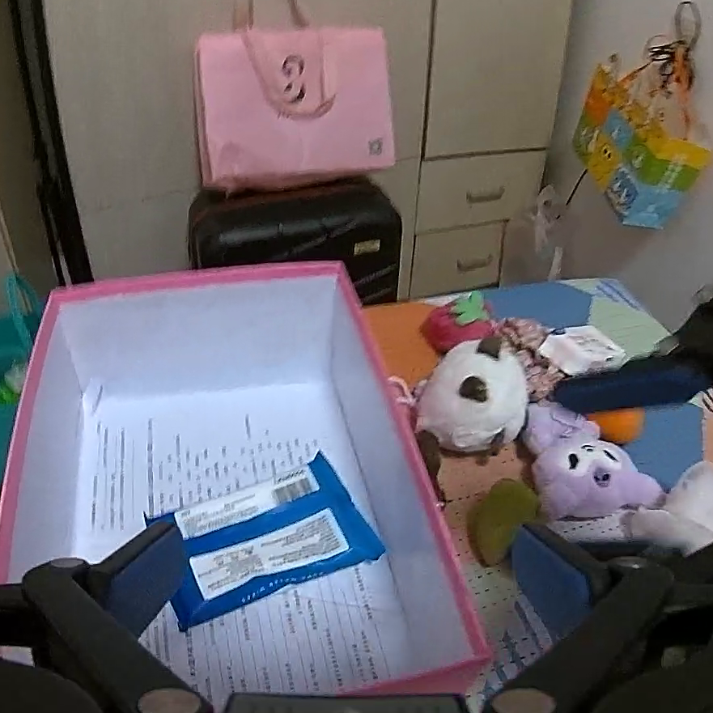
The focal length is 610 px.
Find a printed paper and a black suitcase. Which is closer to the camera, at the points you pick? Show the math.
Printed paper: pixel (207, 456), depth ~ 41.3 cm
Black suitcase: pixel (296, 234), depth ~ 94.2 cm
Compare the depths: 41.3 < 94.2
Closer: printed paper
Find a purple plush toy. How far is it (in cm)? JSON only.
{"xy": [596, 473], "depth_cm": 37.4}
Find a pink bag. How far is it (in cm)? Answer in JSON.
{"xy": [296, 104], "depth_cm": 89.3}
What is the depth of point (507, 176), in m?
1.298
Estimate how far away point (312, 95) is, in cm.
89.5
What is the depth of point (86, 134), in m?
0.893
